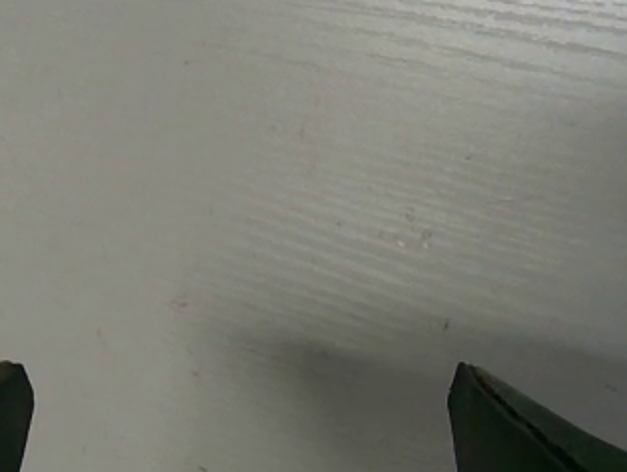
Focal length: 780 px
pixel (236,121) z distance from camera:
0.209 meters
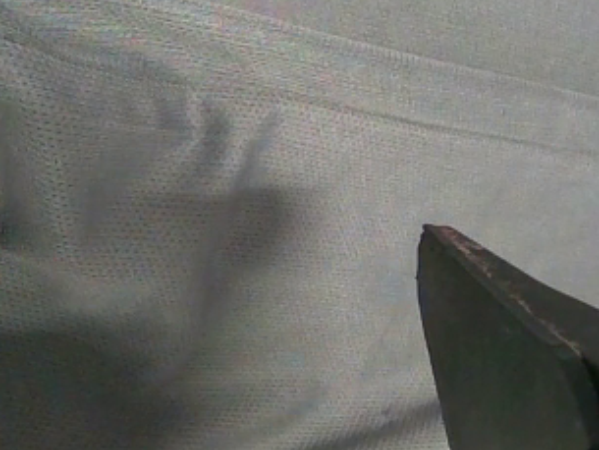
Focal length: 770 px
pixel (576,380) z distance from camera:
0.087 meters
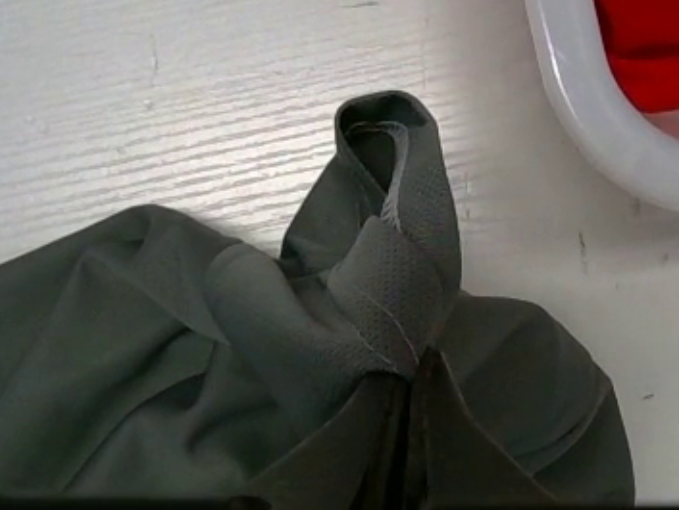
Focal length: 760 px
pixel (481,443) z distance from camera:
0.094 meters
